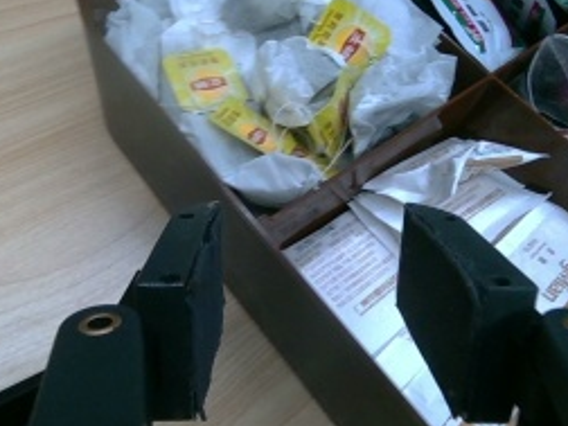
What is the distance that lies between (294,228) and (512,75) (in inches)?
5.07

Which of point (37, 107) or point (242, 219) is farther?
point (37, 107)

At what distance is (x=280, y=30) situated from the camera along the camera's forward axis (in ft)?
0.709

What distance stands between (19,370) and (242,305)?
8.0cm

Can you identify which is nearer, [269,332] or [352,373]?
[352,373]

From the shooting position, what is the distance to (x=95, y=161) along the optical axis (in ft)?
0.675

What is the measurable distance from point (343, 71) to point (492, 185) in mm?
78

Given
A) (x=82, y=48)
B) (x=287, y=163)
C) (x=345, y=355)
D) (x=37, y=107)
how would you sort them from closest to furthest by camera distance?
(x=345, y=355)
(x=287, y=163)
(x=37, y=107)
(x=82, y=48)

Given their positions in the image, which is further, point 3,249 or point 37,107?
point 37,107

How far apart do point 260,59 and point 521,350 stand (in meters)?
0.137

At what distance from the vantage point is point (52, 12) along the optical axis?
24.0 cm

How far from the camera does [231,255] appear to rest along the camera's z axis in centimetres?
16.6

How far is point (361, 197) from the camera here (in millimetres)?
195

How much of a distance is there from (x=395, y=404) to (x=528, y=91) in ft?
0.548

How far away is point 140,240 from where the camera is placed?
0.633ft

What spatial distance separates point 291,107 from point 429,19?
0.257ft

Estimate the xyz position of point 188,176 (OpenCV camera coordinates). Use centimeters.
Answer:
(-3.1, -1.2, 15.9)

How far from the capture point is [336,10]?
209 millimetres

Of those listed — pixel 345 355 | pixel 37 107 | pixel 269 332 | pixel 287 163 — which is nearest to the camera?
pixel 345 355

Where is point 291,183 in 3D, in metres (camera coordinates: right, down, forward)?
(0.002, -0.009, 0.157)

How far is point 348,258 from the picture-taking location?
0.186 metres

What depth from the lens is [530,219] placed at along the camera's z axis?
0.641 feet

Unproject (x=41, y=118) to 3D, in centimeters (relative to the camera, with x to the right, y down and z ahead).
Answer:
(-10.7, -4.2, 21.0)
